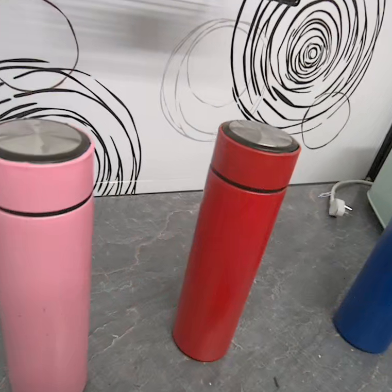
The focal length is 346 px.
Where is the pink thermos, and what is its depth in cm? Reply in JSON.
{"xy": [43, 280], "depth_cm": 21.4}
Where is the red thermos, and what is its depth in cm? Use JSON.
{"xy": [231, 248], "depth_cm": 28.3}
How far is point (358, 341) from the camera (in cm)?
40.4
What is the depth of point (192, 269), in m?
0.319
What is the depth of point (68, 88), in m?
0.510
